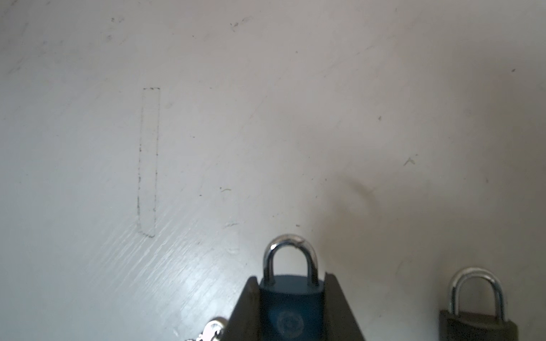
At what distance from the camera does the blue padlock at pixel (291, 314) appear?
7.8 centimeters.
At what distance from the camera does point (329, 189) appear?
13.9 centimeters.
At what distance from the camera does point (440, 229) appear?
12.7 centimeters.
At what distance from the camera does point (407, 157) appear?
13.3 centimeters.
